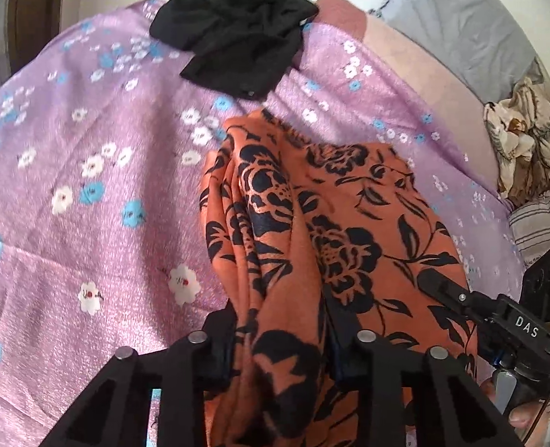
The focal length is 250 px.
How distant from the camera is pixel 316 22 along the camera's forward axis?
36.3 centimetres

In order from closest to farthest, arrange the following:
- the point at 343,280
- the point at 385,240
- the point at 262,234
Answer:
the point at 262,234, the point at 343,280, the point at 385,240

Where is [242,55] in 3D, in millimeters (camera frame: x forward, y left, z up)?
(297, 48, 245)

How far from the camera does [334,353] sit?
0.074 meters

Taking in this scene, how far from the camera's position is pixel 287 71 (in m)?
0.349

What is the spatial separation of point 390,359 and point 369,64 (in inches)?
19.13

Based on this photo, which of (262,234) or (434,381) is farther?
(262,234)

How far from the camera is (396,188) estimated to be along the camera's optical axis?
0.205 metres

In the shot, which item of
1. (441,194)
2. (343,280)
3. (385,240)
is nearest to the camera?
(343,280)

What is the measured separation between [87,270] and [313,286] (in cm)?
14.4

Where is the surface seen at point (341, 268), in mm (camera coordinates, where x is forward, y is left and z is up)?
(142, -40, -27)

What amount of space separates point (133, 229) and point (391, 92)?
490mm

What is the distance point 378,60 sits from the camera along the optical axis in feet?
1.195

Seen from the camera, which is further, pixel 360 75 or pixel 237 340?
pixel 360 75

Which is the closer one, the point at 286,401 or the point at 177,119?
the point at 286,401

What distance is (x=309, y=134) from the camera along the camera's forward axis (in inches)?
11.80

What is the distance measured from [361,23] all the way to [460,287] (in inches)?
19.97

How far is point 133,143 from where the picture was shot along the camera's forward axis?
0.605 feet

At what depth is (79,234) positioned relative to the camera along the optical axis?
0.450 feet

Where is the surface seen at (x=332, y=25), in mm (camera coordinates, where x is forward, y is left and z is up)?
(355, -110, 386)

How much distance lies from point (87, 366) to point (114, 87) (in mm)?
298

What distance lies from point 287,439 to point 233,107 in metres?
0.305

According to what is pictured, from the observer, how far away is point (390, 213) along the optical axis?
7.19 inches
